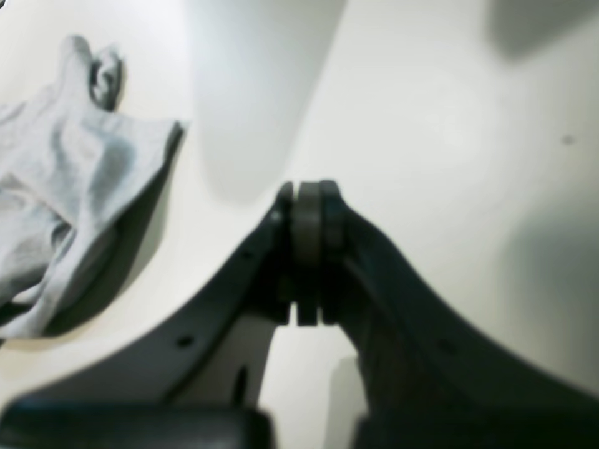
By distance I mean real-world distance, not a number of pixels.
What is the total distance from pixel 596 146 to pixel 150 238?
27.3cm

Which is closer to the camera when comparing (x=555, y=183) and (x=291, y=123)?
(x=555, y=183)

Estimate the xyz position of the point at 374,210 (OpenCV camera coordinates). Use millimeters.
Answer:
(43, -8, 194)

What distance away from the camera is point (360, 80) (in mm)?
219

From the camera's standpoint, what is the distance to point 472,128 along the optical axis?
185mm

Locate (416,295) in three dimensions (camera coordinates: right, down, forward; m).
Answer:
(0.024, 0.015, 0.069)

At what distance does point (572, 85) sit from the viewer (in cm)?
17.2

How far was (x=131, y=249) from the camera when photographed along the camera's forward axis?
0.254 m

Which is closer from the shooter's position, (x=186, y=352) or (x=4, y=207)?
(x=186, y=352)

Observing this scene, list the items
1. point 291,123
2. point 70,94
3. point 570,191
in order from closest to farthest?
point 570,191 < point 291,123 < point 70,94

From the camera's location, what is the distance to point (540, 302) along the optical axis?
153mm

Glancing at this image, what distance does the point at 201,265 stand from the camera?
0.227 metres

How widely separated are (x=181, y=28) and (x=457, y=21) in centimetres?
22.2

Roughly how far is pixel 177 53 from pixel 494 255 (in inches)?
11.17

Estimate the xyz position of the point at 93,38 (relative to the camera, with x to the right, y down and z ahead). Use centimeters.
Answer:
(-20.1, -18.1, 34.1)

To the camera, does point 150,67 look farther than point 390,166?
Yes

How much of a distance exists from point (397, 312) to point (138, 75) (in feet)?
1.050

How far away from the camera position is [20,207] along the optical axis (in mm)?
302

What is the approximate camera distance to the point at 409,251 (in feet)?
0.592

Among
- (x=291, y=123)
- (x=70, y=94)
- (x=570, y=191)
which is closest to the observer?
(x=570, y=191)

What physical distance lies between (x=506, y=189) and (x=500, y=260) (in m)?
0.037

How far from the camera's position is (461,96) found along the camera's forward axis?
7.57 inches
